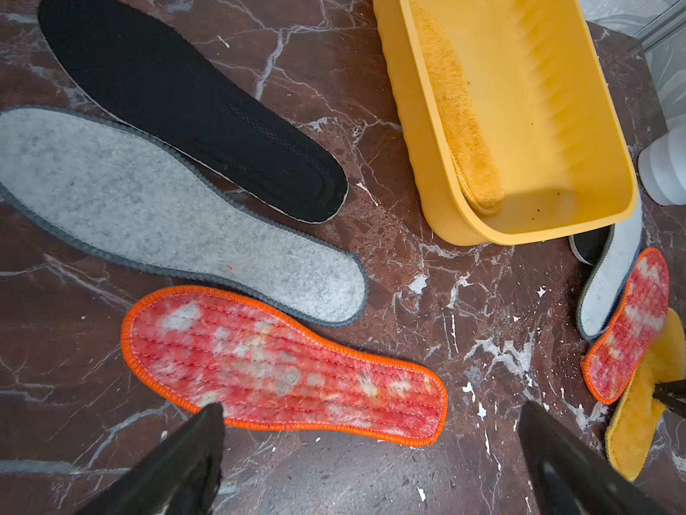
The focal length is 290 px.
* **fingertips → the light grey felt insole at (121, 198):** 20.9 cm
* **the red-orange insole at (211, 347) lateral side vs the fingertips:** left
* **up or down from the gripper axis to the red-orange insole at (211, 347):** down
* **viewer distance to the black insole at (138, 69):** 21.1 cm
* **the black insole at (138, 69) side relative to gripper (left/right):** left
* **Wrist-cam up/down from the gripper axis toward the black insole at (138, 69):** up
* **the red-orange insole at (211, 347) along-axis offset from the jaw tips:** 8.5 cm
